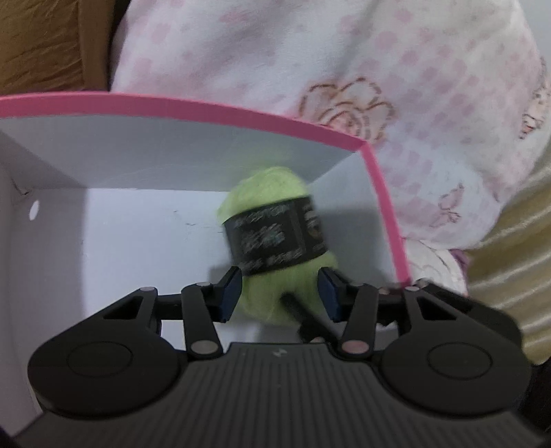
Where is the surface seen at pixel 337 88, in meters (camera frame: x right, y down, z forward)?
(0.046, -0.095, 0.178)

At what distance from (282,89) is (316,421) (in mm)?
186

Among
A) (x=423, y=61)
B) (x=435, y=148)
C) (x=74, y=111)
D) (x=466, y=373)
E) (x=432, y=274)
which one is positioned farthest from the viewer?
(x=432, y=274)

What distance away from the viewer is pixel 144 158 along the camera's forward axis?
15.3 cm

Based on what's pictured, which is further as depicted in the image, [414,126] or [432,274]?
[432,274]

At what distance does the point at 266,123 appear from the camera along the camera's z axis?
150 mm

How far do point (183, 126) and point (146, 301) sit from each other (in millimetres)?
98

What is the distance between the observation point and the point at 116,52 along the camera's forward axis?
14.5cm

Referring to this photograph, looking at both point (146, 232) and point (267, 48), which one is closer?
point (267, 48)

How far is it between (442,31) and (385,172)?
0.510 ft

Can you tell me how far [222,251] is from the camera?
0.696 feet

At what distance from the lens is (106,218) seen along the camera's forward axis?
172mm

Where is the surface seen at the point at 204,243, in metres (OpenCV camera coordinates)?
(-0.061, 0.026, 0.207)

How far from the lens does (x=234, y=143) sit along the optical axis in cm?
16.2

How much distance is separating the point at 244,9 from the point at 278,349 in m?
0.176

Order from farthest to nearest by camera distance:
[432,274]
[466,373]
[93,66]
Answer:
[432,274]
[93,66]
[466,373]

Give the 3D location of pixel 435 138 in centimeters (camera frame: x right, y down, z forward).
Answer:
(16.9, -8.0, 23.2)

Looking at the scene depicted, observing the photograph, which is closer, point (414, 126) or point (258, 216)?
point (258, 216)

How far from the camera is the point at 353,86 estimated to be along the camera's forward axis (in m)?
0.181

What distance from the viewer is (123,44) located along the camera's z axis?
14.0cm

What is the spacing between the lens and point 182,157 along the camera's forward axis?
0.162 metres

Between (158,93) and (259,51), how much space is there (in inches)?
3.01

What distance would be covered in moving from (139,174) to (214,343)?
152 millimetres
